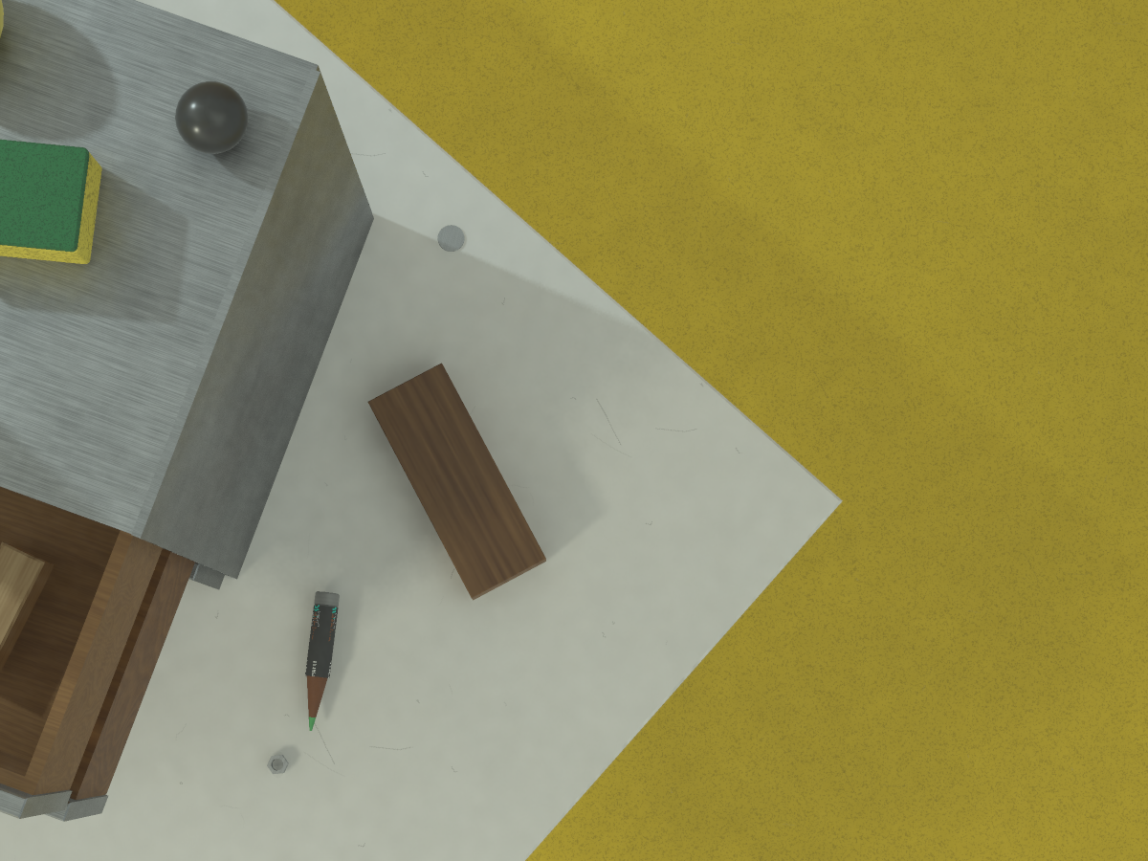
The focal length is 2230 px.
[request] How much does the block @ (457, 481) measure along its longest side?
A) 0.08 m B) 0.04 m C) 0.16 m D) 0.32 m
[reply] C
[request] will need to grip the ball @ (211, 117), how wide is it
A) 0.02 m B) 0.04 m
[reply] B
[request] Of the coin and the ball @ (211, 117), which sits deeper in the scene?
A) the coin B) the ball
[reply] A
